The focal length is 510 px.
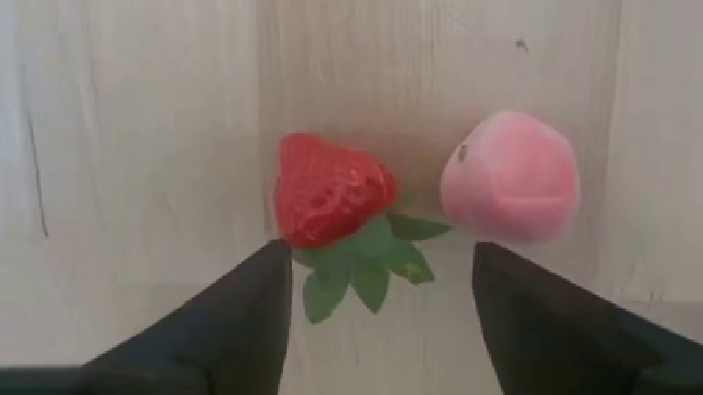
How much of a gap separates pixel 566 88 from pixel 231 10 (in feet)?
0.295

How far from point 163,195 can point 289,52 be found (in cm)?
5.4

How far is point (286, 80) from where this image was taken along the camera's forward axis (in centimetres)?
13.5

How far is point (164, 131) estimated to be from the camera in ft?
0.457

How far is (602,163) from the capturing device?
0.446 ft

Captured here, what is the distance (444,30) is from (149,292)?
11.2 centimetres

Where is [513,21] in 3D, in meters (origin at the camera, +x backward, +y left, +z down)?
(-0.129, -0.041, -0.045)

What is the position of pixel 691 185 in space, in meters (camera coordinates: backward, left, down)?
(-0.136, -0.091, -0.003)

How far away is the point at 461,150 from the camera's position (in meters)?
0.129

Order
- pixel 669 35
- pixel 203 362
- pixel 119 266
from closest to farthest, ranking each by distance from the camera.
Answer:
pixel 203 362 < pixel 669 35 < pixel 119 266

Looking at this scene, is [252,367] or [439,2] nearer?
[252,367]

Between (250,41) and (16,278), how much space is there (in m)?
0.102

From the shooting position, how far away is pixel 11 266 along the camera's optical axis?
15.1 centimetres

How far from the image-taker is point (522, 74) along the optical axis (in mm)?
132

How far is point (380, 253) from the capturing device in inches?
5.50

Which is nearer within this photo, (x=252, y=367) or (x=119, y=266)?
(x=252, y=367)

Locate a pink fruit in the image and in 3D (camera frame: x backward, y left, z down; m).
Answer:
[511,175], at (-0.110, -0.034, -0.005)

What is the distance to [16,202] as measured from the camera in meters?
0.146
